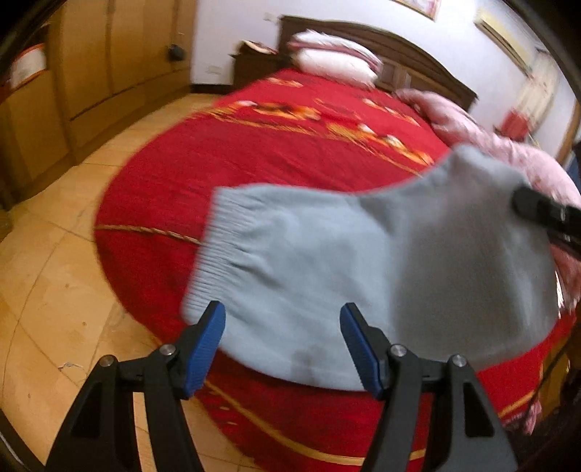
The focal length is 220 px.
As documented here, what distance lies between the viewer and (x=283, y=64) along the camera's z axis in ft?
4.443

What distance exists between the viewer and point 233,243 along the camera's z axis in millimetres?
179

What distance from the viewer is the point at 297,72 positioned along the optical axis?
1.154 m

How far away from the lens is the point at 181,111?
5.064 ft

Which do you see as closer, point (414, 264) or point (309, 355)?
point (309, 355)

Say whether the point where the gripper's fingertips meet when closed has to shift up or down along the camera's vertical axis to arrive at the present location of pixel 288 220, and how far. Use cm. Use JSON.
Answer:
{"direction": "up", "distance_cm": 6.1}

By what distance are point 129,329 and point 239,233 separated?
1.891ft

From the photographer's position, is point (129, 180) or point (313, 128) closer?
point (129, 180)

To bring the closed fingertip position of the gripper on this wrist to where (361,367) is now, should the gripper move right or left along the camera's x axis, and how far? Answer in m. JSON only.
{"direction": "right", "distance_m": 0.034}

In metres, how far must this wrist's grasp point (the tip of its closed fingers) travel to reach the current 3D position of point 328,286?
0.063

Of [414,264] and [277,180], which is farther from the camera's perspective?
[277,180]

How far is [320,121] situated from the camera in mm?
425

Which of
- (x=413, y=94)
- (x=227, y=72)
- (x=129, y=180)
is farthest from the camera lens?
(x=227, y=72)

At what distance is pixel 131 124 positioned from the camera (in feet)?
4.247

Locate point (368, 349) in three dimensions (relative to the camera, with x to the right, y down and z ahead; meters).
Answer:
(0.034, 0.040, 0.076)

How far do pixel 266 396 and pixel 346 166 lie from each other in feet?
0.998

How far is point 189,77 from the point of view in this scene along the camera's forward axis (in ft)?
5.703

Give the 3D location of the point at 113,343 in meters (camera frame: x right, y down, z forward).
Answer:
(-0.487, 0.278, 0.469)

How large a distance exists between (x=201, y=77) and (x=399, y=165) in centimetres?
251.8

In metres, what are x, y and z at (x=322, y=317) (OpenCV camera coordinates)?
(0.032, 0.054, 0.165)

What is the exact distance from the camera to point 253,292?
171 millimetres

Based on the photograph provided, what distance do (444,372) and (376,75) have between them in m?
1.730

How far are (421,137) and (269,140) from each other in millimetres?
633

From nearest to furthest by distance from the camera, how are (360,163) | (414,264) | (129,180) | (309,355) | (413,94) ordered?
1. (309,355)
2. (414,264)
3. (129,180)
4. (360,163)
5. (413,94)

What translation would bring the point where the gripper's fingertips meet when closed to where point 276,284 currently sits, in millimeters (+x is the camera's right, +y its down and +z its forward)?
(-3, -5, 47)

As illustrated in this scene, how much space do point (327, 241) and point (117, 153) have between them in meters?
1.493

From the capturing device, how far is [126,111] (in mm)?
1163
